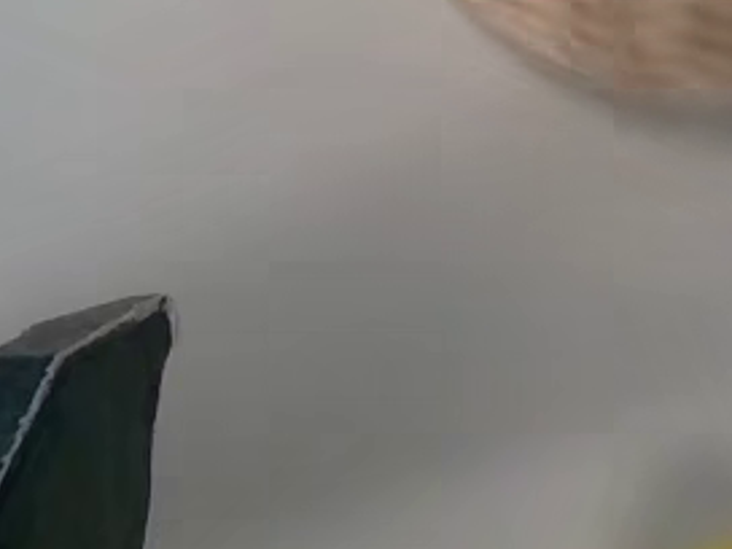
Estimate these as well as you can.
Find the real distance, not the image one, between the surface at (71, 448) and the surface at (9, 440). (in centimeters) 0.7 centimeters
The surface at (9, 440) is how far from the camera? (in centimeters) 6.9 centimeters
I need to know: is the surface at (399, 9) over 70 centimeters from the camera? no
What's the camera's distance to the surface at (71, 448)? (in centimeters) 7.6 centimeters
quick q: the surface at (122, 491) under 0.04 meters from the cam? no
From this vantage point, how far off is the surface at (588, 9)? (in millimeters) 250 millimeters
